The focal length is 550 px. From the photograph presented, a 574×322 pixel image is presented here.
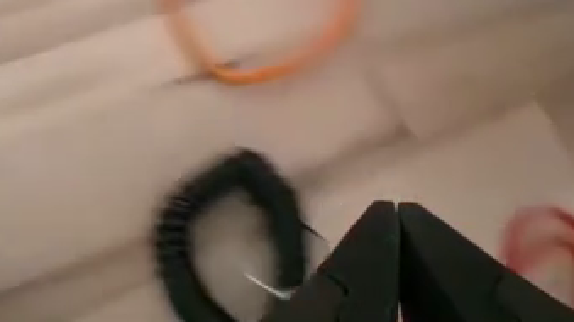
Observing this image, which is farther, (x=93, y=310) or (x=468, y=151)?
(x=468, y=151)

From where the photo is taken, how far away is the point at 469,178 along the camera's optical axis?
174 millimetres

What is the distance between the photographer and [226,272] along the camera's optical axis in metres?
0.153

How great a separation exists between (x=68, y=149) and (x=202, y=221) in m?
0.040

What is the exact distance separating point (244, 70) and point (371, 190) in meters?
0.053

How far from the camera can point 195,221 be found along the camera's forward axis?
0.153m

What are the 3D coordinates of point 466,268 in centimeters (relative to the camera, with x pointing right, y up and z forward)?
(2.4, -1.5, 7.3)

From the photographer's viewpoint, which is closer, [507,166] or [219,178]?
[219,178]

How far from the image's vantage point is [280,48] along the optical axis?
17.0 cm

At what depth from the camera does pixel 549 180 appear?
0.592 feet

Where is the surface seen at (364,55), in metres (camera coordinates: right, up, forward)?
(0.026, 0.035, 0.176)

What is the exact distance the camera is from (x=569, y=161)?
0.602ft

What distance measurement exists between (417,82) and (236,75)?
0.196ft

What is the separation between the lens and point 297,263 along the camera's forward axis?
0.510 feet

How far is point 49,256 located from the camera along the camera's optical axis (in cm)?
14.6

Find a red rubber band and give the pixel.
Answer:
(557, 256)

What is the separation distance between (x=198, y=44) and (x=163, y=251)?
0.199ft
